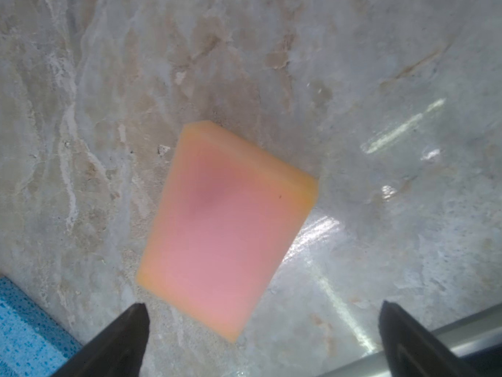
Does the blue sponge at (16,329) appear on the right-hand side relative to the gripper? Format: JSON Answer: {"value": false}
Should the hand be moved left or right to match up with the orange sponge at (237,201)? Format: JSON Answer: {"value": "left"}
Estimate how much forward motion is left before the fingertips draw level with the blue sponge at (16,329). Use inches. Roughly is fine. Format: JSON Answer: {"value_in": 3}
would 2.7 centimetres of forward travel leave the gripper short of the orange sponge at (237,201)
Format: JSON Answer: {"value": true}
